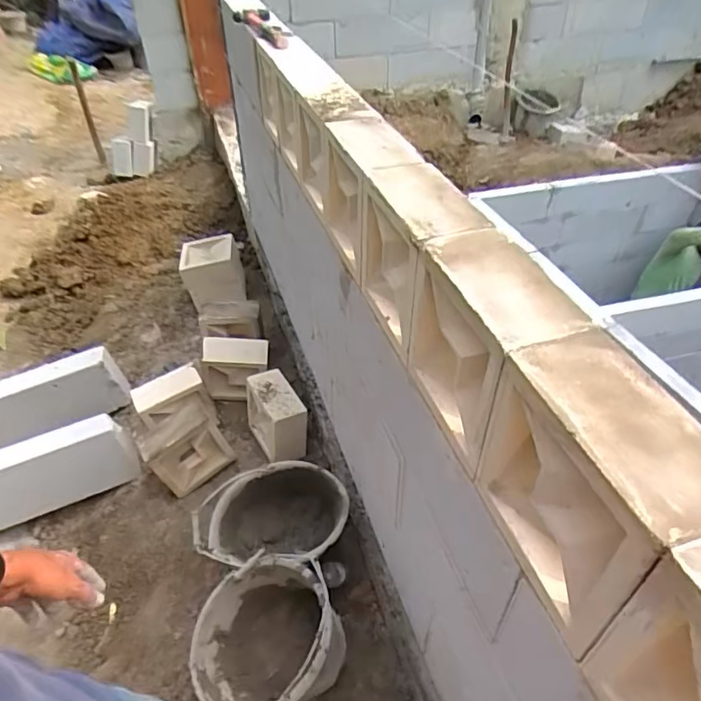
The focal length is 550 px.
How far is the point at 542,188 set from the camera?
8.258 ft

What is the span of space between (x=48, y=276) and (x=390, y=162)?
176.4 centimetres

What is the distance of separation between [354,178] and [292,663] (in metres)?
0.954

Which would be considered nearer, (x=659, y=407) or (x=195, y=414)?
(x=659, y=407)

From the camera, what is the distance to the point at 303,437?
1.515 m

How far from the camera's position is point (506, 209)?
262.6 cm

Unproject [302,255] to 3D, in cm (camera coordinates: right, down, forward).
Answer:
(-12.1, -23.8, 140.3)

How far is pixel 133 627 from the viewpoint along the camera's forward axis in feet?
4.236

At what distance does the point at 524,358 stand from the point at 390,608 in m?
0.813

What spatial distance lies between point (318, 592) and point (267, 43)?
110.0 cm

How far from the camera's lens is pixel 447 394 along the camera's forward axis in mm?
668

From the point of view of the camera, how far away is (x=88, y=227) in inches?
86.53

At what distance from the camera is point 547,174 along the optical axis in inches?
103.62

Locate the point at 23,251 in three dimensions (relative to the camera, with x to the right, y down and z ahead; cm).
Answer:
(-133.1, -39.9, 227.4)

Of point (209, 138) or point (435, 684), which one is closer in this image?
point (435, 684)

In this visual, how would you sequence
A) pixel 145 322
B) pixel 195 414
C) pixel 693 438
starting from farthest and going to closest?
1. pixel 145 322
2. pixel 195 414
3. pixel 693 438

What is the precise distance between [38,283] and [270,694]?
5.641ft

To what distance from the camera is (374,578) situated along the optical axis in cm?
117.0

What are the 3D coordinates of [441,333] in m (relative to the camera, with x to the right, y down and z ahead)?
(0.103, -0.019, 0.625)

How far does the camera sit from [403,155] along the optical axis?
78.5cm

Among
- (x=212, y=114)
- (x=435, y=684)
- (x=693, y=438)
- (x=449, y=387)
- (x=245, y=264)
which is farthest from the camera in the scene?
(x=212, y=114)

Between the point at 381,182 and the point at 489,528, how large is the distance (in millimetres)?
563
